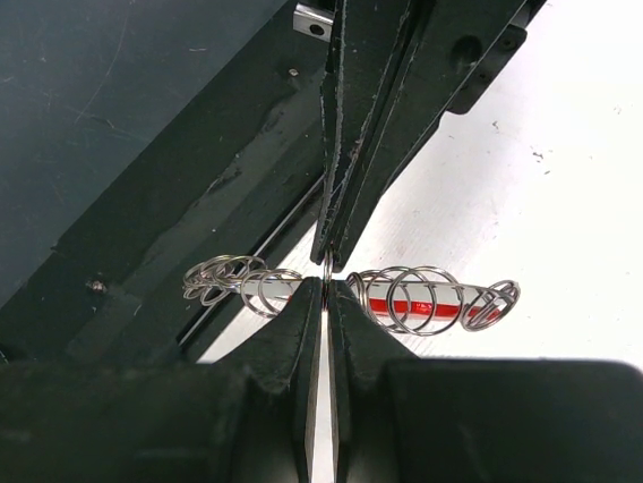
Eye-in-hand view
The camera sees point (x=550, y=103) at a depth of 0.371 m.
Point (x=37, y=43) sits 0.423 m from the camera.
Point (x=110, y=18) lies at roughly 0.425 m from the camera.
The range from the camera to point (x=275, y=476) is 0.062 m.
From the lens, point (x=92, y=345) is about 0.345 m away.
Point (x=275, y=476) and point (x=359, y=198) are 0.092 m apart.
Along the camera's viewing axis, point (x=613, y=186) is 0.348 m out.
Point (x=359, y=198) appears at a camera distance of 0.140 m.
